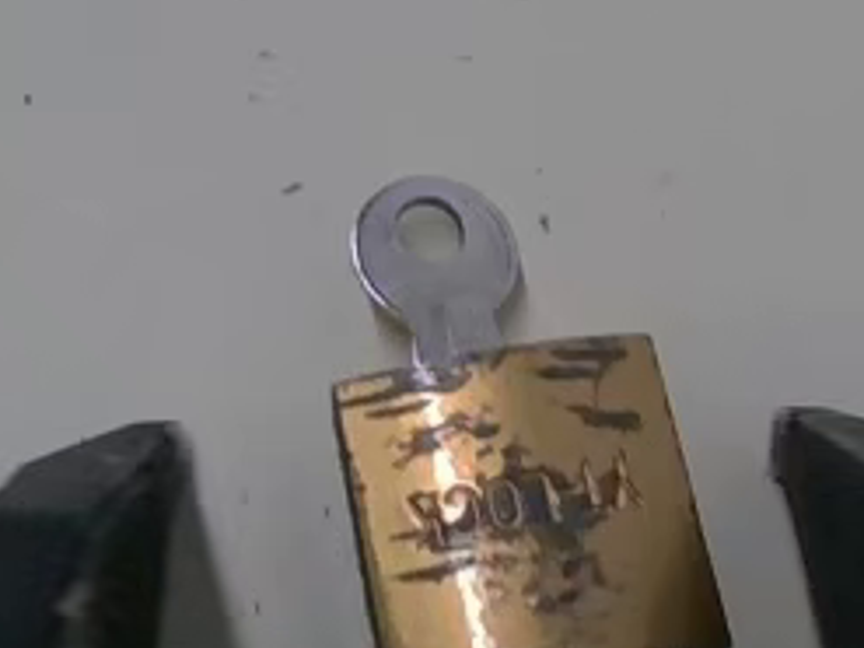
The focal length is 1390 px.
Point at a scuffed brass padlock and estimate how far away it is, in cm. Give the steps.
Position in the image: (526, 527)
Edge pixels: (372, 600), (702, 538)
Size in pixels = sqrt((702 - 372)**2 + (600 - 538)**2) = 336 px
True size ~ 2.3 cm
Depth = focal length * true size / size in pixels = 1390 * 2.3 / 336 = 9.5 cm
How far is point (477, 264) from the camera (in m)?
0.111
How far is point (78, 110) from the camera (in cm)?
11.9
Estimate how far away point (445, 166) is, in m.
0.117
